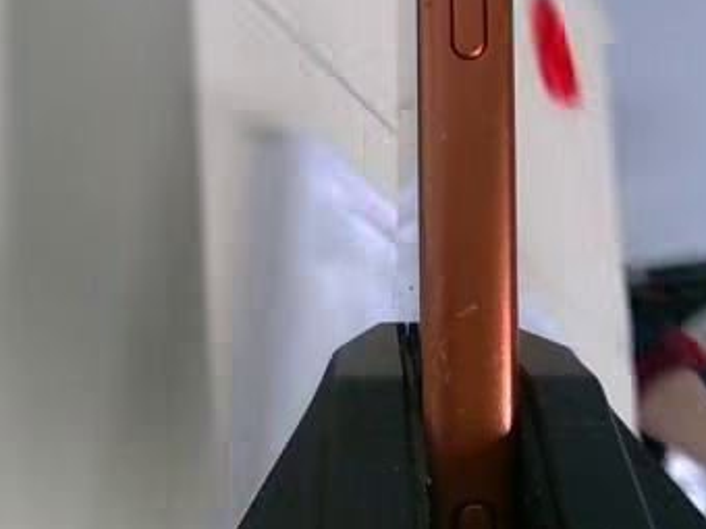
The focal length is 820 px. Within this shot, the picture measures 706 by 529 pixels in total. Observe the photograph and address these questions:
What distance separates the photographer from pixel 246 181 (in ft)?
0.784

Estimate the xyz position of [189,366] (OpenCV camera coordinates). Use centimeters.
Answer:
(-4.1, 2.6, 20.5)

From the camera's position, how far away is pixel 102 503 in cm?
17.4

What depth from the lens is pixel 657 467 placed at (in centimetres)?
7.0

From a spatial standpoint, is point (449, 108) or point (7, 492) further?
point (7, 492)

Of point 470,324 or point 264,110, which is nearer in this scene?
point 470,324

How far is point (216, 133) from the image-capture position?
0.752ft

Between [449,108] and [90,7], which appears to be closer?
[449,108]

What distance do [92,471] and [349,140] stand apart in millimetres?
166

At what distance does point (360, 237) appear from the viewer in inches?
11.70

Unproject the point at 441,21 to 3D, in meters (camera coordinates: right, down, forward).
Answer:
(0.008, -0.022, 0.074)

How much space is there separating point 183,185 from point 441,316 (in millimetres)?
154

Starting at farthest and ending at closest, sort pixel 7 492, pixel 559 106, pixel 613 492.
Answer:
pixel 559 106
pixel 7 492
pixel 613 492

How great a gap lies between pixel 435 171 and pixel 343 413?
2.3 centimetres

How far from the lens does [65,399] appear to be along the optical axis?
6.69 inches

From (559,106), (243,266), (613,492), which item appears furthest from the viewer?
(559,106)

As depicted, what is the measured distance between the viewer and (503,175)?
7.3cm

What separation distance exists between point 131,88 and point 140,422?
8.1cm

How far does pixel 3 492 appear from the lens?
15.3 centimetres

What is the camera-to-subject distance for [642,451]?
72 mm

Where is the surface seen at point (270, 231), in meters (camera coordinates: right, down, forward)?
(-0.024, -0.010, 0.246)

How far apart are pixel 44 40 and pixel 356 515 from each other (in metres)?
0.151

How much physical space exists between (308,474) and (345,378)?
11 mm
